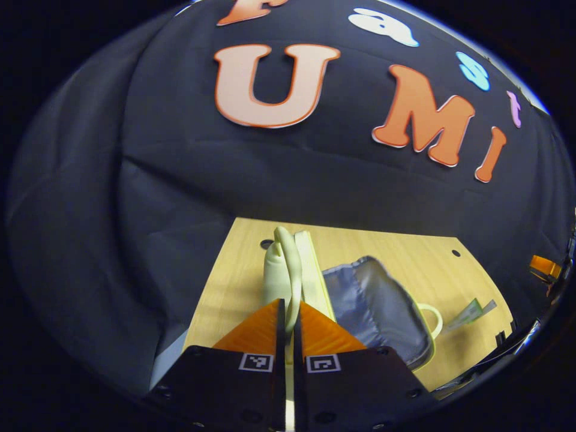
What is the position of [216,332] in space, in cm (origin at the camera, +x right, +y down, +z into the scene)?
(-15.0, 27.3, 31.1)

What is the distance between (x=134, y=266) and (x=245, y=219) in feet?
1.753

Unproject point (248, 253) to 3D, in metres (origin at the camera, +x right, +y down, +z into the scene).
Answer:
(-0.119, 0.128, 0.560)

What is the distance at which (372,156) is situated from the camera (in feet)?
1.797

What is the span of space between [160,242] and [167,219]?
4.24 inches

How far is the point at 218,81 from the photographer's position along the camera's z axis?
39.9 cm

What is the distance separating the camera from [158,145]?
0.487 m

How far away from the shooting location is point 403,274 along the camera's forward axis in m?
0.536

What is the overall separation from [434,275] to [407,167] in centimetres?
45.9

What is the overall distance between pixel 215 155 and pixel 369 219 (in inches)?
24.21

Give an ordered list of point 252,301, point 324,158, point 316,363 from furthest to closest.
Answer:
1. point 324,158
2. point 252,301
3. point 316,363

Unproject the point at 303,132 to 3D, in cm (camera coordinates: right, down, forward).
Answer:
(4.4, -27.8, 51.1)

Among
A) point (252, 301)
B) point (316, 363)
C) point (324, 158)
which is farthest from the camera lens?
point (324, 158)

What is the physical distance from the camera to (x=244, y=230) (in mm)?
665

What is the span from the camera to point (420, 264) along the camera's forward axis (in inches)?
22.84

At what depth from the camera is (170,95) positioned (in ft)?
1.311

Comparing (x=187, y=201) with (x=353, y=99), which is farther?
(x=187, y=201)

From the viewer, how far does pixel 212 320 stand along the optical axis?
33.6 cm

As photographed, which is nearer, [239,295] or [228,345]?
[228,345]

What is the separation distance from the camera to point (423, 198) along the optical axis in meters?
0.618

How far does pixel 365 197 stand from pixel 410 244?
1.071ft

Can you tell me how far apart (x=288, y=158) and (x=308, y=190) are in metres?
0.144

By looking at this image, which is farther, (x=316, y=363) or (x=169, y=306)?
(x=169, y=306)
